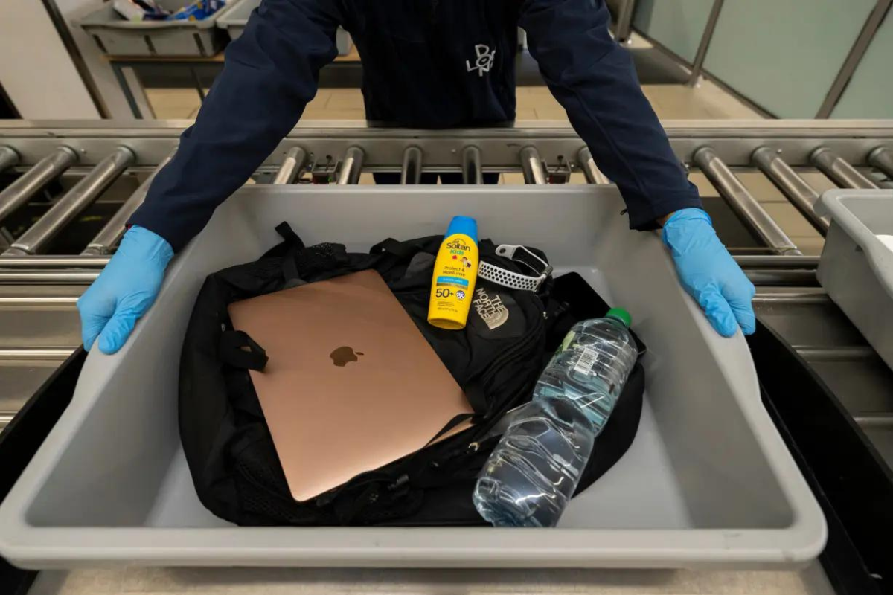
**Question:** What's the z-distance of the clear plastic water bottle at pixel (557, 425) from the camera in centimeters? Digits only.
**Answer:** 60.4

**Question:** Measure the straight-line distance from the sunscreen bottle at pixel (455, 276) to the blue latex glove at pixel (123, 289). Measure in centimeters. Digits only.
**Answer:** 34.5

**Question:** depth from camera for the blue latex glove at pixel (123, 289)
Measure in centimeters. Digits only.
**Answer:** 58.6

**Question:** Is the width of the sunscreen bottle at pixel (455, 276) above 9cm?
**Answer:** No.

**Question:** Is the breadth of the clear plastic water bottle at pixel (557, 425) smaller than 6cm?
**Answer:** No.

